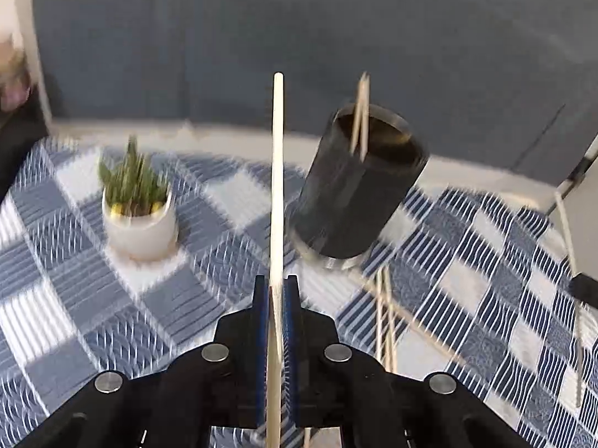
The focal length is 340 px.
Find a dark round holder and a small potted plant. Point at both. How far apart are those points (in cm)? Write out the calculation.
Dark round holder: at (349, 198), depth ≈ 32.0 cm
Small potted plant: at (136, 200), depth ≈ 30.8 cm
Offset in the image plane ≈ 20.3 cm
Depth offset = 32.0 - 30.8 = 1.2 cm
Total distance = √(offset in the image plane² + depth offset²) = √(20.3² + 1.2²) = 20.3 cm
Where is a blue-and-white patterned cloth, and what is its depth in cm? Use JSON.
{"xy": [53, 312], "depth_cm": 28.8}
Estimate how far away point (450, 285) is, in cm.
41.7
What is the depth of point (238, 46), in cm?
41.8
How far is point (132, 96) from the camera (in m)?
0.464
